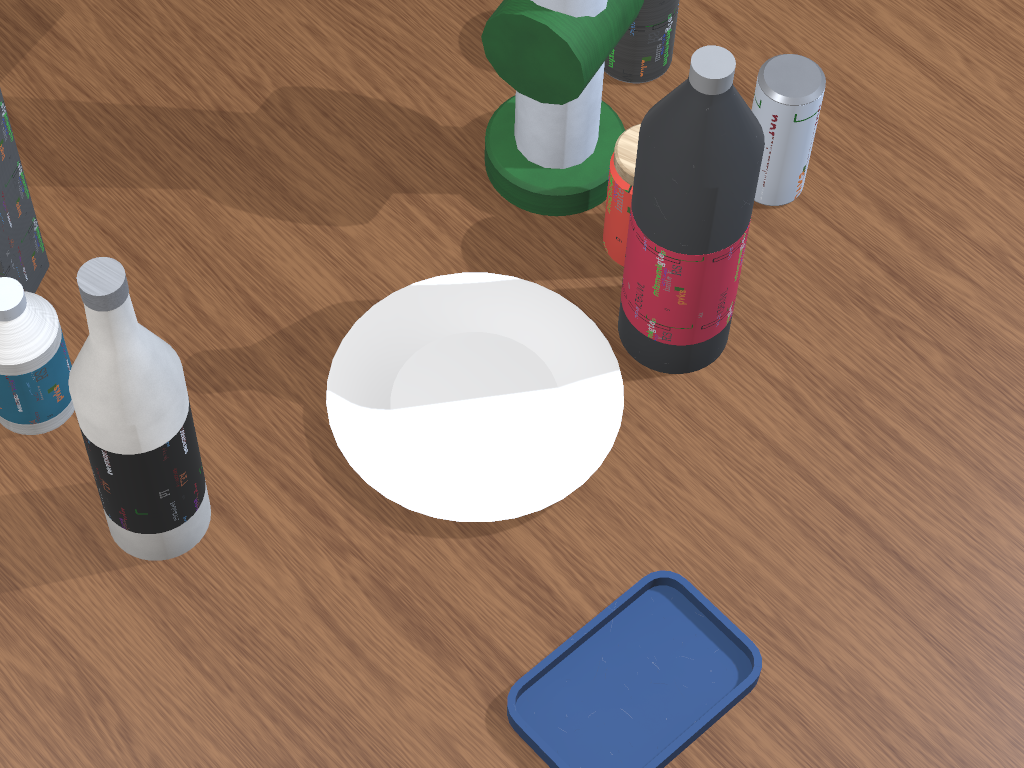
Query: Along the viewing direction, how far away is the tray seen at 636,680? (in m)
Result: 1.47 metres
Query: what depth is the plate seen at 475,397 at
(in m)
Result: 1.60 metres
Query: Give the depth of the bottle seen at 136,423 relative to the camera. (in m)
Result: 1.37 metres
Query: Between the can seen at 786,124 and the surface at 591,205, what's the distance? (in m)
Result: 0.18 metres
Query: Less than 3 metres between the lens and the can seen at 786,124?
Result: yes
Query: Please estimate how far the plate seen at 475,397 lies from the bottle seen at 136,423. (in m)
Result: 0.32 metres
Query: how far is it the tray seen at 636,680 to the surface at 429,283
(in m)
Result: 0.37 metres
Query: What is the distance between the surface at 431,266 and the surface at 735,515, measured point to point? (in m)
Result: 0.32 metres
